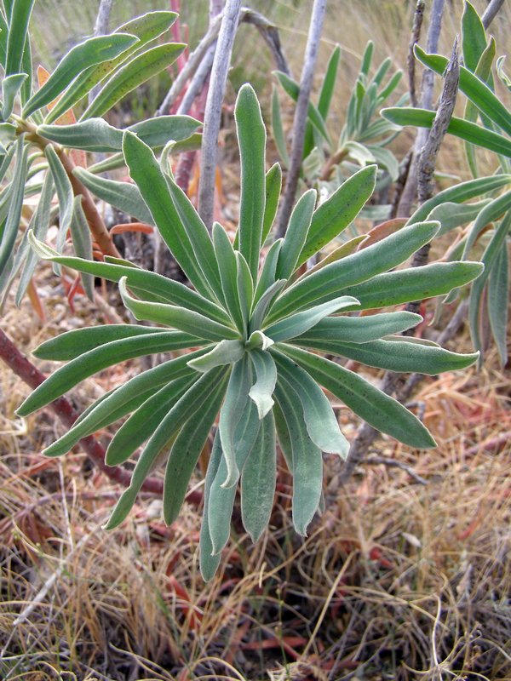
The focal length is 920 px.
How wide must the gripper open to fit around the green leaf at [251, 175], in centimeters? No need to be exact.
1cm

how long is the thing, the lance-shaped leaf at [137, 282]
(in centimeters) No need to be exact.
8cm

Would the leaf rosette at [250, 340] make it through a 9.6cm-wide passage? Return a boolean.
false

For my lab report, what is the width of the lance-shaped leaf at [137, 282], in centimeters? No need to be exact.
1cm

